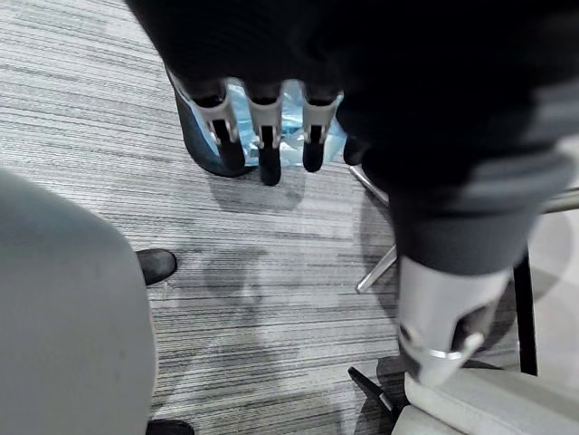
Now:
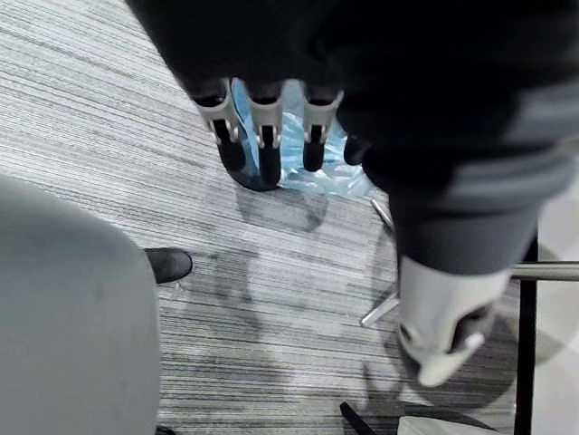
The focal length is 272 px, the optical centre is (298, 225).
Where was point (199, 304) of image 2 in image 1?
[192, 299]
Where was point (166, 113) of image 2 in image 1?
[119, 112]
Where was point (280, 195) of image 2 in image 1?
[254, 177]
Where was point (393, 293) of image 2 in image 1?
[385, 256]
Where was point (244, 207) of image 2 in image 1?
[220, 196]
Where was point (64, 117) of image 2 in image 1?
[14, 134]
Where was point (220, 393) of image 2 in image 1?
[228, 380]
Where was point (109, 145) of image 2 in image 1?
[67, 155]
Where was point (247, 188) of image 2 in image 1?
[219, 176]
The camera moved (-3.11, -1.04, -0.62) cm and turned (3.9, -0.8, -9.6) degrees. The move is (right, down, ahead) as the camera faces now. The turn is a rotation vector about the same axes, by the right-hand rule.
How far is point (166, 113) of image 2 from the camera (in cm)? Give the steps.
In image 1: (119, 112)
Lens distortion: small
Without the rotation = (119, 112) rotated by (-3.9, 0.8, 9.6) degrees = (148, 107)
Shift in x = 148 − 166 = -18 px
Pixels from centre = 148 − 298 = -150 px
Depth = (focal length × move right − pixels from centre × move ahead) / shift = (272 × (-3.11) − (-150) × (-0.62)) / (-18) = (-845.92 − 93) / (-18) = -938.92 / (-18) = 52.2 cm
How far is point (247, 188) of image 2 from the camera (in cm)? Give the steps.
In image 1: (219, 176)
Lens distortion: small
Without the rotation = (219, 176) rotated by (-3.9, 0.8, 9.6) degrees = (232, 183)
Shift in x = 232 − 247 = -15 px
Pixels from centre = 232 − 298 = -66 px
Depth = (focal length × move right − pixels from centre × move ahead) / shift = (272 × (-3.11) − (-66) × (-0.62)) / (-15) = (-845.92 − 40.92) / (-15) = -886.84 / (-15) = 59.1 cm
